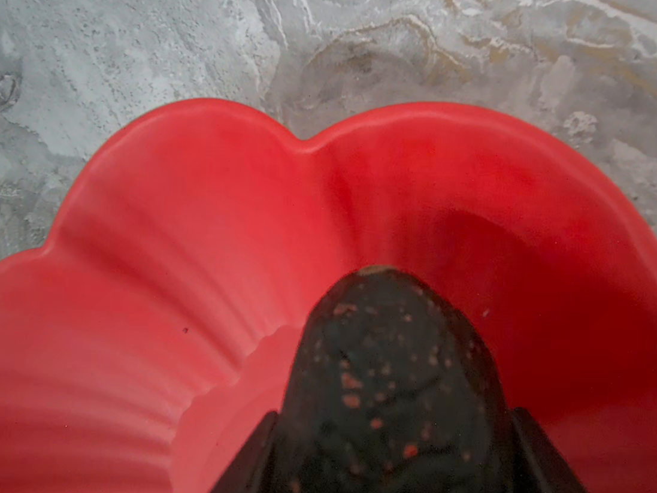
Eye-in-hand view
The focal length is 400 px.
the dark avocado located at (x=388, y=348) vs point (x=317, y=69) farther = Point (x=317, y=69).
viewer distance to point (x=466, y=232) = 10 cm.
